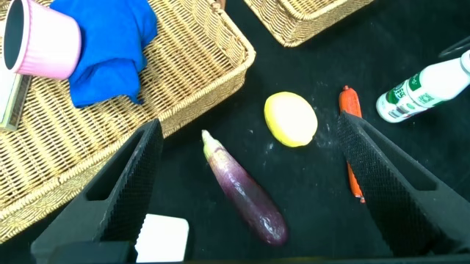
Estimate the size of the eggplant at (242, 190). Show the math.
Real size ≈ 16.7 cm
Endpoints: (202, 137), (283, 243)
Size in pixels = sqrt((283 - 202)^2 + (243 - 137)^2) = 133 px
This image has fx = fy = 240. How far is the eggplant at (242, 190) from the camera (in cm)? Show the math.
Distance from the camera = focal length * real size / size in pixels = 240 * 16.7 / 133 = 30.1 cm
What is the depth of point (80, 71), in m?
0.29
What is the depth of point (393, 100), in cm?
36.2
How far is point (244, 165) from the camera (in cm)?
33.4
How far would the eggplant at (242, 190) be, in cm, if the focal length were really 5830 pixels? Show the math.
Distance from the camera = focal length * real size / size in pixels = 5830 * 16.7 / 133 = 732.0 cm
